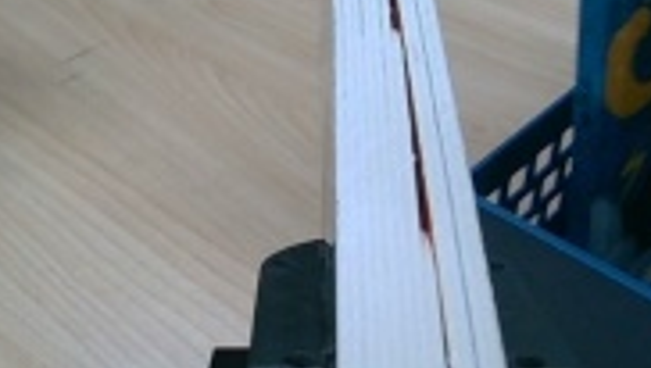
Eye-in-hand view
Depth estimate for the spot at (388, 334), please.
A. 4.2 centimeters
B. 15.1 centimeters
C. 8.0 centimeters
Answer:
C
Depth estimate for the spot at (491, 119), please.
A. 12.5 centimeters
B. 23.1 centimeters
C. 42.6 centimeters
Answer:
C
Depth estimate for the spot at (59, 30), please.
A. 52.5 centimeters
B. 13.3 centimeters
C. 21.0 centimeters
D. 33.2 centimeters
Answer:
A
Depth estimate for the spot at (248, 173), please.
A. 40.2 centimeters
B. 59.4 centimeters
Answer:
A
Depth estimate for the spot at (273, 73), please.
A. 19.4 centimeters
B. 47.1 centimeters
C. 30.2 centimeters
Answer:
B
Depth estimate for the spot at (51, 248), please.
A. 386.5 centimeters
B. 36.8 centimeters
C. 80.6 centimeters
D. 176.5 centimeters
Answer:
B
